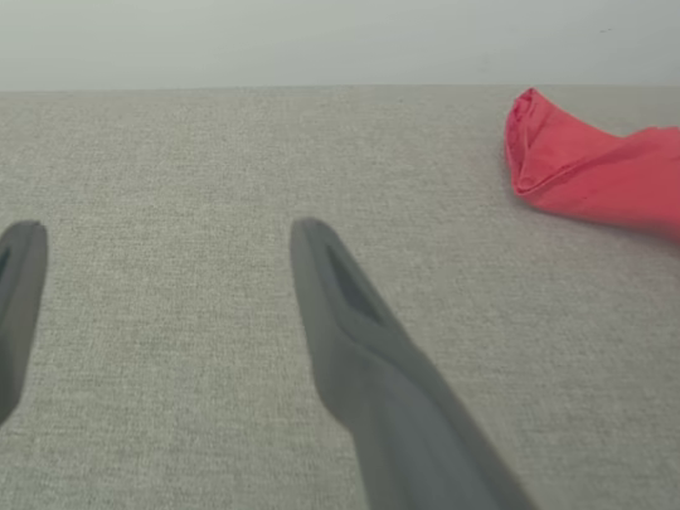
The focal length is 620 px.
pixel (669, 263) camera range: 12.1 inches
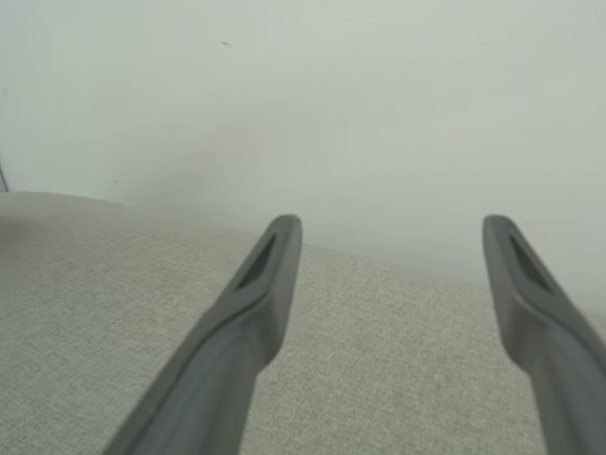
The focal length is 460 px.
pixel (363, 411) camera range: 9.2 inches
